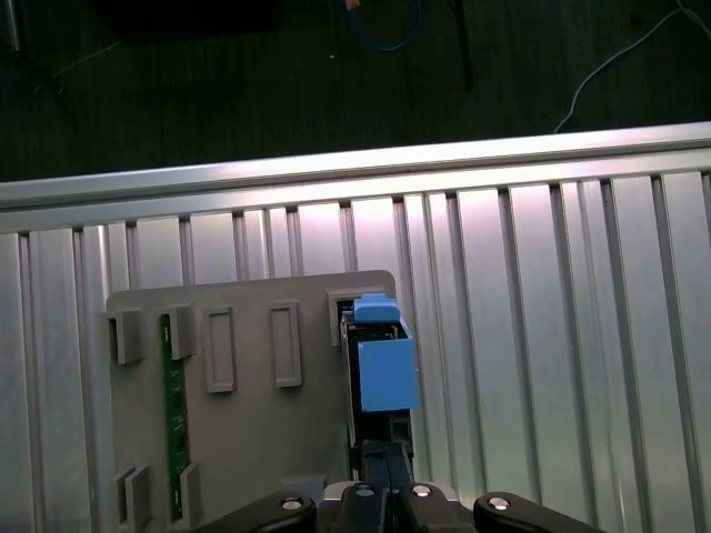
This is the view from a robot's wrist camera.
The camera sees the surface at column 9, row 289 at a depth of 0.32 metres.
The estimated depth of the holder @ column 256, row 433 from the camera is 0.31 metres.
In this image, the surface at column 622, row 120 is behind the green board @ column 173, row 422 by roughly 0.92 metres.
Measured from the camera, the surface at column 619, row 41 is 1.22 metres away.
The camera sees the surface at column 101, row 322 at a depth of 0.29 metres.
